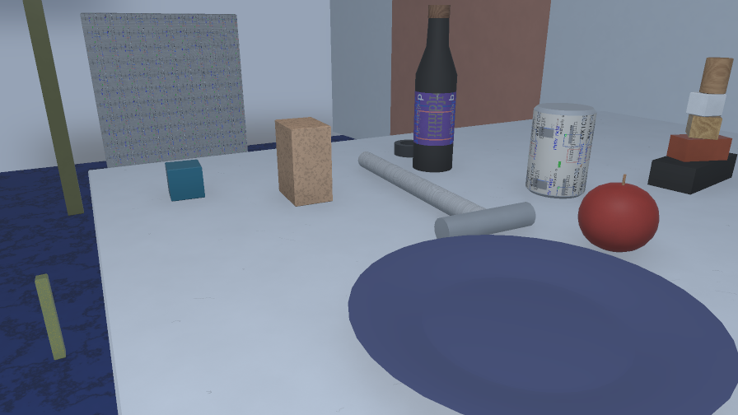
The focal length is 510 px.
How far is it from the hammer seen at 451,203 over to the cube seen at 184,179 in mm? Reply in plain English.
About 325 mm, straight-line.
Please determine how far apart the block seen at 698,148 and the surface at 543,187 are. Measure in mm. Reply in plain English.
Approximately 226 mm.
Which one is less deep in the scene, the block seen at 698,148 or the surface at 201,120? Reply in plain English.
The block seen at 698,148, by the look of it.
Is the surface at 459,382 less than 200 mm out from the lens?
no
Need to know the nearer one: the plate seen at 540,330 or the hammer seen at 451,203. Reply in plain English.
the plate
Pick the nearer of the surface at 598,247 and the cube seen at 184,179. Reply in plain English.
The surface at 598,247, I think.
